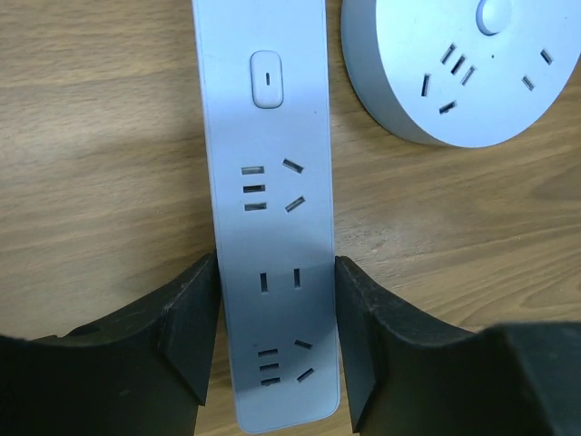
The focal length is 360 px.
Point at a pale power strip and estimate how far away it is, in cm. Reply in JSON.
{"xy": [260, 47], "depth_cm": 11.5}
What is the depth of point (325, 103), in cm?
12.4
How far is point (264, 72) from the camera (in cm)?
11.6
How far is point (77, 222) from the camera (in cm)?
13.4
